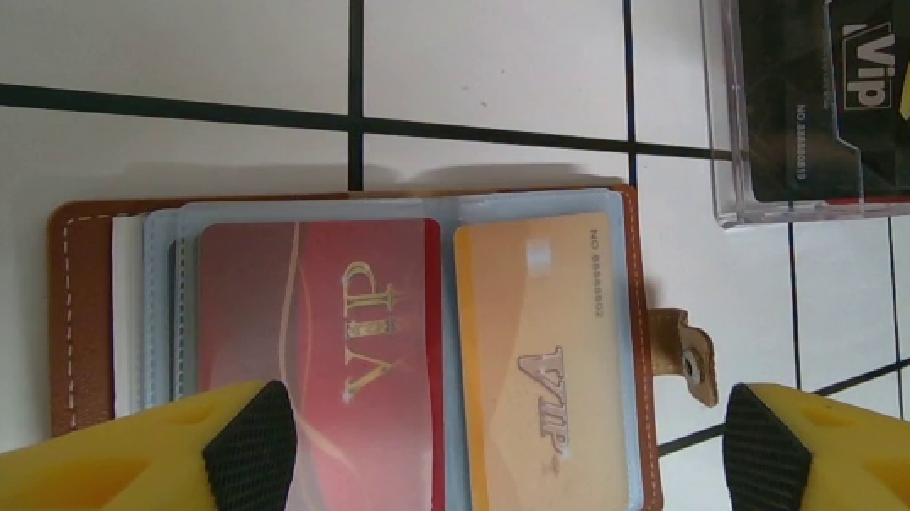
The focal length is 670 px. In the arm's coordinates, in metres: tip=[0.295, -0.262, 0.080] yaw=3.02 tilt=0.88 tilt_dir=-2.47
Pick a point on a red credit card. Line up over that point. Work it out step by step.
Red credit card: at (327, 308)
Spot straight below the gripper: (325, 361)
Offset right in the picture ≈ 0.001 m
Offset up in the picture ≈ 0.011 m
Picture right, in the arm's axes = (cos(yaw), sin(yaw)) = (cos(3.02), sin(3.02)) = (-0.993, 0.121)
Picture up, in the arm's axes = (-sin(yaw), cos(yaw)) = (-0.121, -0.993)
Move = offset right × picture right + offset up × picture up = 0.001 × (-0.993, 0.121) + 0.011 × (-0.121, -0.993) = (-0.002, -0.011) m
Goal = tip + move = (0.295, -0.262) + (-0.002, -0.011) = (0.293, -0.273) m
Distance to move = √((-0.002)² + (-0.011)²) = 0.011 m
Already lined up (within 0.02 m)? 0.011 < 0.02, so yes
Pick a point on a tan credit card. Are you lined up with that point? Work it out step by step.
Tan credit card: at (538, 305)
Spot straight below the gripper: (325, 361)
Offset right in the picture ≈ 0.059 m
Offset up in the picture ≈ 0.009 m
Picture right, in the arm's axes = (cos(yaw), sin(yaw)) = (cos(3.02), sin(3.02)) = (-0.993, 0.121)
Picture up, in the arm's axes = (-sin(yaw), cos(yaw)) = (-0.121, -0.993)
Move = offset right × picture right + offset up × picture up = 0.059 × (-0.993, 0.121) + 0.009 × (-0.121, -0.993) = (-0.060, -0.002) m
Goal = tip + move = (0.295, -0.262) + (-0.060, -0.002) = (0.235, -0.264) m
Distance to move = √((-0.060)² + (-0.002)²) = 0.060 m
Lined up (within 0.02 m)? 0.060 ≥ 0.02, so no
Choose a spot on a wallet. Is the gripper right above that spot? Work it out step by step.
Wallet: at (553, 351)
Spot straight below the gripper: (325, 361)
Offset right in the picture ≈ 0.065 m
Offset up in the picture ≈ -0.003 m
Picture right, in the arm's axes = (cos(yaw), sin(yaw)) = (cos(3.02), sin(3.02)) = (-0.993, 0.121)
Picture up, in the arm's axes = (-sin(yaw), cos(yaw)) = (-0.121, -0.993)
Move = offset right × picture right + offset up × picture up = 0.065 × (-0.993, 0.121) + (-0.003) × (-0.121, -0.993) = (-0.064, 0.011) m
Goal = tip + move = (0.295, -0.262) + (-0.064, 0.011) = (0.231, -0.251) m
Distance to move = √((-0.064)² + 0.011²) = 0.065 m
Lined up (within 0.02 m)? 0.065 ≥ 0.02, so no
